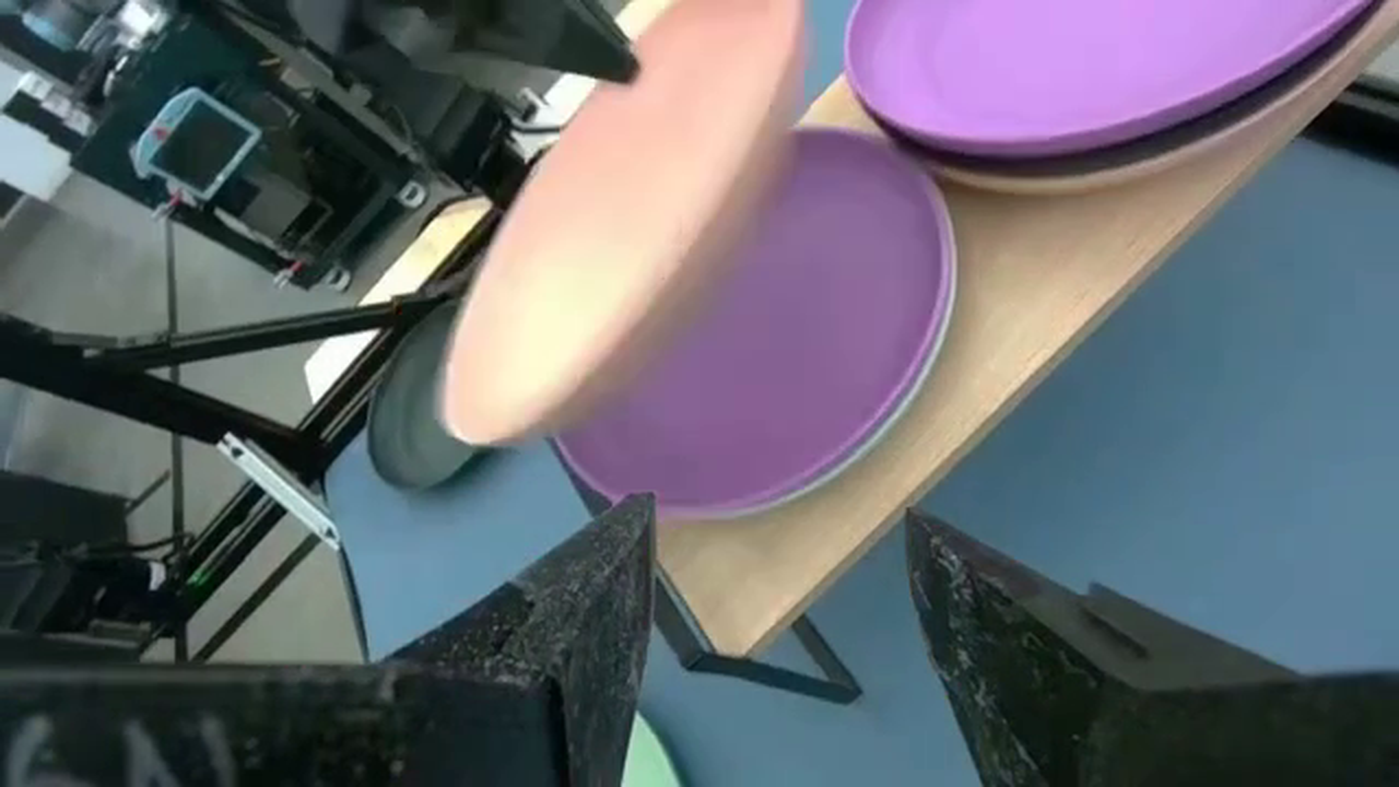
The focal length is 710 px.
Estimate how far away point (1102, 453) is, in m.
0.38
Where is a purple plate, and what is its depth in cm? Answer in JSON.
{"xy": [1002, 77], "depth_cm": 30.2}
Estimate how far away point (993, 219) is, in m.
0.30
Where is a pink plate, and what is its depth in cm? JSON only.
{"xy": [608, 254], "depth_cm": 27.8}
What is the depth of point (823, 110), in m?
0.38
